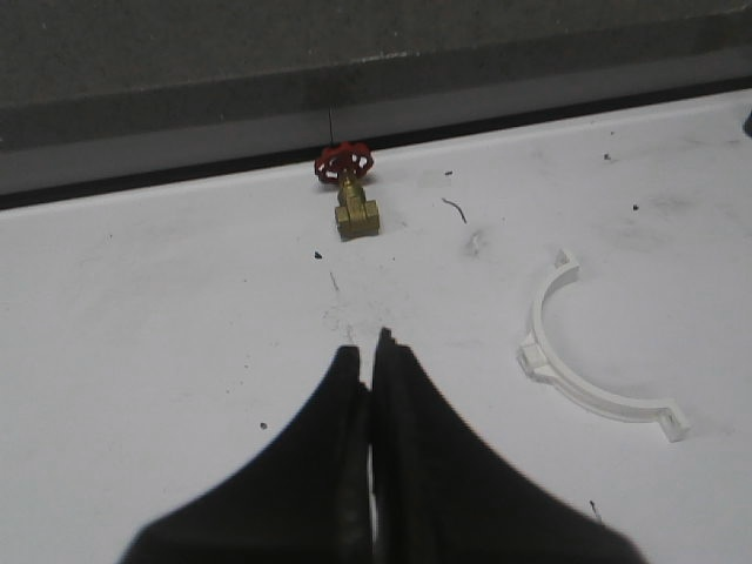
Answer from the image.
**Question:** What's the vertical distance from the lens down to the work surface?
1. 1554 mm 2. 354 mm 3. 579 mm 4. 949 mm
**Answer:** 2

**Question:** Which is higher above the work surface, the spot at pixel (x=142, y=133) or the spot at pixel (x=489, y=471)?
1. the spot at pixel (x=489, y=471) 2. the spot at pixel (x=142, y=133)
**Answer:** 1

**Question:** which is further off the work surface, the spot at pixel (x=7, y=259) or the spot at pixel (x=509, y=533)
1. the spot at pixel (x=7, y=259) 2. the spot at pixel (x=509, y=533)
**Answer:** 2

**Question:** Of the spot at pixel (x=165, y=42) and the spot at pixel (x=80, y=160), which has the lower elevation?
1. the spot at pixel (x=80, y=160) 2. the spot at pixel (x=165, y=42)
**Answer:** 1

